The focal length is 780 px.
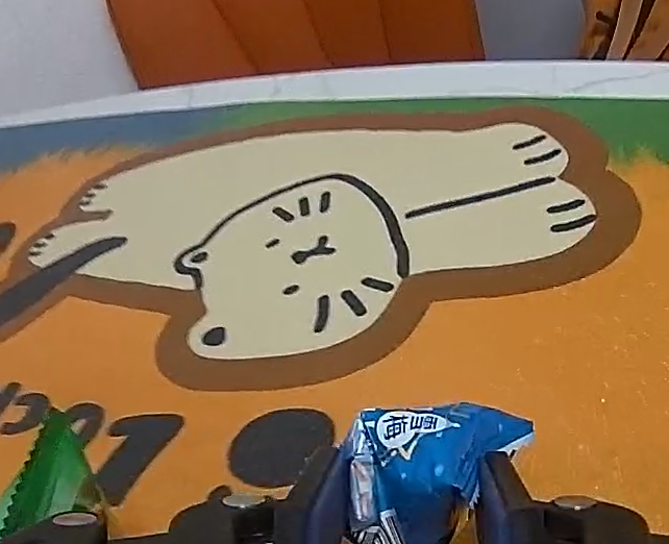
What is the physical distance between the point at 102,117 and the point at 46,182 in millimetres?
82

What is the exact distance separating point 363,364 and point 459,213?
7.9 cm

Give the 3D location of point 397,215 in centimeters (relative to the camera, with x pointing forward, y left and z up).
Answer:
(31.1, -2.5, 2.3)

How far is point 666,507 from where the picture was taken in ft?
0.561

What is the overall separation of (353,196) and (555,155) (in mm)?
88

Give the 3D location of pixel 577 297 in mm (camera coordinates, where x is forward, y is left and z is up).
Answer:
(238, -77, -8)

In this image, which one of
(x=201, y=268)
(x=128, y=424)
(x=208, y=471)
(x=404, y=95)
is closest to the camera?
(x=208, y=471)

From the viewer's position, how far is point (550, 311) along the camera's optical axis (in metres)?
0.238

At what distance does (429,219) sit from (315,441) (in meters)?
0.107

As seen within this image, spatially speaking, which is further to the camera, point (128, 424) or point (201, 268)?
point (201, 268)

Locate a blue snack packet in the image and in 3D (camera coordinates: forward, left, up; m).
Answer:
(416, 480), at (0.133, -0.014, -0.037)

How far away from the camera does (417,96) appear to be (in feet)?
1.274

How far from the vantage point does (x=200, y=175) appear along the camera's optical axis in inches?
16.21

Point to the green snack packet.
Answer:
[41, 480]

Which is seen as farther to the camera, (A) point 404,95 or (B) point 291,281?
(A) point 404,95

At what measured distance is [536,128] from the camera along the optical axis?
323 millimetres

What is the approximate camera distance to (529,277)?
25.3 centimetres

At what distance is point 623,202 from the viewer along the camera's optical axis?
0.265m

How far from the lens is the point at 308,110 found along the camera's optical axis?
424mm
